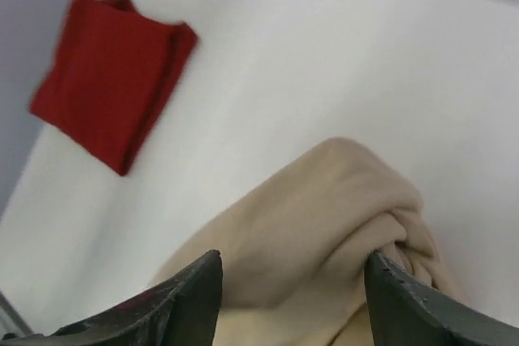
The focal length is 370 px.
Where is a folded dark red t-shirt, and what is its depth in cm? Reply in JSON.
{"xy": [108, 71], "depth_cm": 55.8}
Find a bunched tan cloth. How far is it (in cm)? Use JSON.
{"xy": [313, 233], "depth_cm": 15.5}
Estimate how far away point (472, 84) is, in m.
0.384
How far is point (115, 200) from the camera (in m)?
0.569
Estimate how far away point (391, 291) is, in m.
0.108
